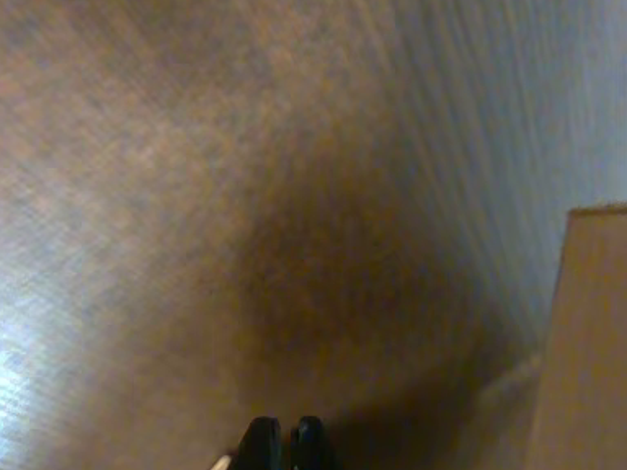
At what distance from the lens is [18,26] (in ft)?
0.297

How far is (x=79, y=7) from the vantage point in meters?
0.095

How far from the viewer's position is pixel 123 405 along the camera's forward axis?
0.138 meters

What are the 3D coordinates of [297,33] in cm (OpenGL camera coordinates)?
(-0.4, 4.6, -12.2)

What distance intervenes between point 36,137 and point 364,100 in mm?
80

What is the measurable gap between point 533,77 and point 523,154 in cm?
2.7

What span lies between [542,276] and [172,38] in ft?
0.647

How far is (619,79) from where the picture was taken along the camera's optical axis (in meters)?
0.206

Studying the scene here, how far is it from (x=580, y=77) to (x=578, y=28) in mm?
19

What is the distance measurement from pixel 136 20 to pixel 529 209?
165 mm

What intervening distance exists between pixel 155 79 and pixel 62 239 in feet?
0.128

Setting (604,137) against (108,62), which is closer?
(108,62)

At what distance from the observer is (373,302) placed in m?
0.180

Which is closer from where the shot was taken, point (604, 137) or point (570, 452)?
point (570, 452)

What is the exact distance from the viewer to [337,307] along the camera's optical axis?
0.170 m

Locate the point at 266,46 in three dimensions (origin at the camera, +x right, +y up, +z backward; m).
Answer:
(-0.010, 0.042, -0.119)

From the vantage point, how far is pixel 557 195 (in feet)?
0.714

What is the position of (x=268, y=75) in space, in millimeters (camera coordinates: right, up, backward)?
(-10, 36, -122)

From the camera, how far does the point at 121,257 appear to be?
0.394 feet

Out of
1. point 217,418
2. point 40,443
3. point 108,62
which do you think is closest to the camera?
point 108,62

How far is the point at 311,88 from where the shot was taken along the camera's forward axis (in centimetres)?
13.0

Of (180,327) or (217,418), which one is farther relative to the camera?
(217,418)

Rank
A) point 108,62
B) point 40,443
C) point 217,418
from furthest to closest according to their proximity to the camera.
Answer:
point 217,418
point 40,443
point 108,62
